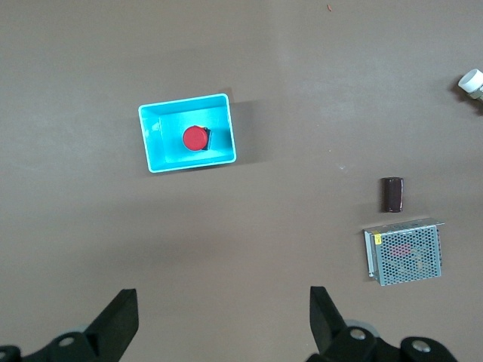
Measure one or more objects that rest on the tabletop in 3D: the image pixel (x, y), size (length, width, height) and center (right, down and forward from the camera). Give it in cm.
metal power supply: [410, 250]; [12.5, 10.6, 3.7]; [29.4, 12.8, 53.0] cm
black cylinder: [393, 188]; [6.1, 2.7, 2.4]; [27.4, 2.4, 52.5] cm

